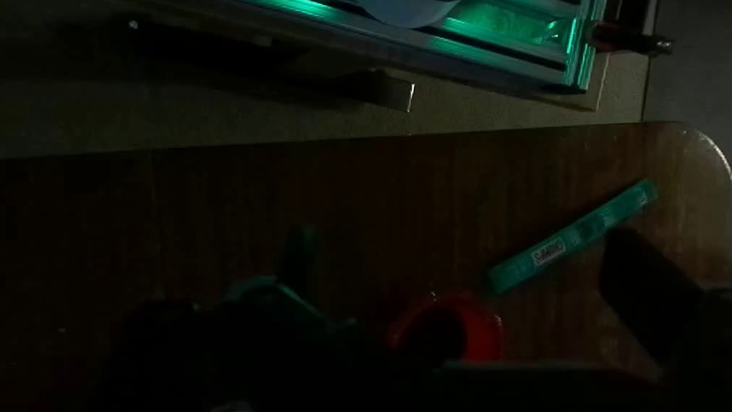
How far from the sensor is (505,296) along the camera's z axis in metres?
0.65

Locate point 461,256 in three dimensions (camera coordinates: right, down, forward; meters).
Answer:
(0.111, 0.059, 0.621)

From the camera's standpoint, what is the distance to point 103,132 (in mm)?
1091

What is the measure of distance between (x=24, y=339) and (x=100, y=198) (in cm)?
14.2

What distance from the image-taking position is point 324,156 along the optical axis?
54.9 centimetres

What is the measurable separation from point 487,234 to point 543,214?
80 mm

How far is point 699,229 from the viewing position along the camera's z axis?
2.427ft

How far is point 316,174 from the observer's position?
1.801ft

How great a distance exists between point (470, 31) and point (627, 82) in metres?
1.20

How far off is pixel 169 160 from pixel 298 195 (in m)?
0.13

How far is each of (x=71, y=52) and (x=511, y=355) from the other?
0.99m

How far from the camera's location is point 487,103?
137.7 cm

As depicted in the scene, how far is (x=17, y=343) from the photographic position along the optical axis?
0.47m

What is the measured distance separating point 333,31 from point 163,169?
0.693ft

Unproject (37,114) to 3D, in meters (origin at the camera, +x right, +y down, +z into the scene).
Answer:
(-0.658, -0.184, 1.045)

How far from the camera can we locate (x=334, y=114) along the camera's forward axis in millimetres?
1248

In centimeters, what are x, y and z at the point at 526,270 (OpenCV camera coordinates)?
(19.1, 7.6, 63.9)

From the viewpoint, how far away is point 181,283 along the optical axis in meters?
0.52

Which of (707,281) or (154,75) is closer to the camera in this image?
(707,281)

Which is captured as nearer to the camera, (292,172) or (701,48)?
(292,172)

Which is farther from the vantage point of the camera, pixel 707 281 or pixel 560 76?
pixel 707 281

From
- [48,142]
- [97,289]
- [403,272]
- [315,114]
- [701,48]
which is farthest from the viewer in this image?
[701,48]

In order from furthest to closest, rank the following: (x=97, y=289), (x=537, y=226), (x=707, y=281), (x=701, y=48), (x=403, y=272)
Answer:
1. (x=701, y=48)
2. (x=707, y=281)
3. (x=537, y=226)
4. (x=403, y=272)
5. (x=97, y=289)
